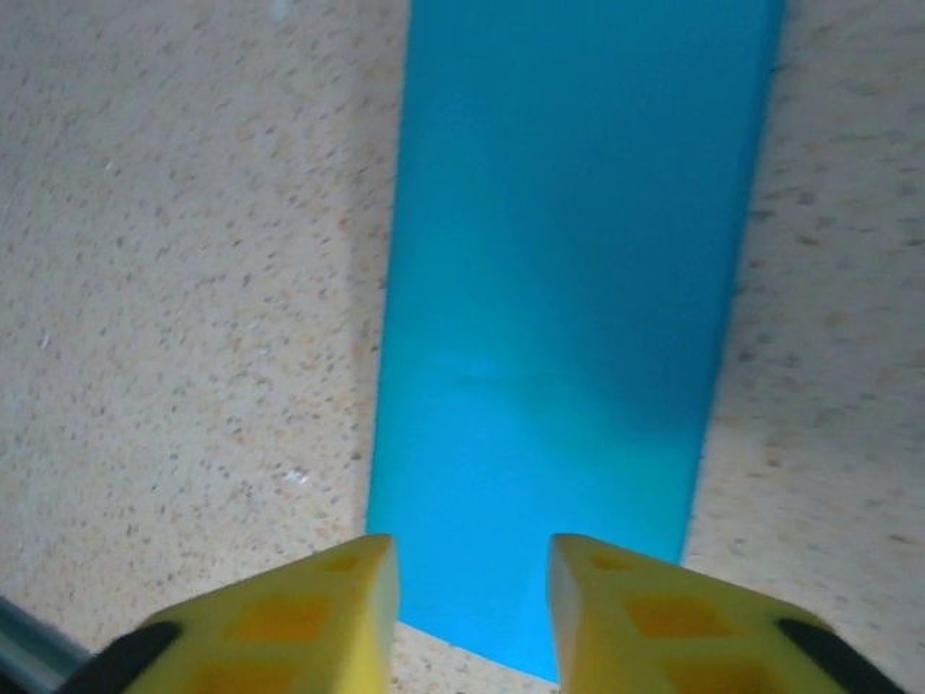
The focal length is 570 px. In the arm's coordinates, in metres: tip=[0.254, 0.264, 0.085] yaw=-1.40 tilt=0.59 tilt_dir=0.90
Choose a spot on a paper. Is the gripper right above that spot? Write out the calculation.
Paper: pixel (564, 289)
Spot straight below the gripper: (578, 468)
Gap right in the image: about -0.003 m
Gap up in the image: about 0.050 m
Image right, in the arm's axes = (cos(yaw), sin(yaw)) = (cos(-1.40), sin(-1.40)) = (0.170, -0.985)
Image up, in the arm's axes = (-sin(yaw), cos(yaw)) = (0.985, 0.170)
Move = gap right * image right + gap up * image up = -0.003 * (0.170, -0.985) + 0.050 * (0.985, 0.170) = (0.049, 0.011) m
Goal = tip + move = (0.254, 0.264) + (0.049, 0.011) = (0.303, 0.275) m
Length of the move = sqrt(0.049^2 + 0.011^2) = 0.050 m
Lined up (within 0.02 m)? 0.050 >= 0.02, so no
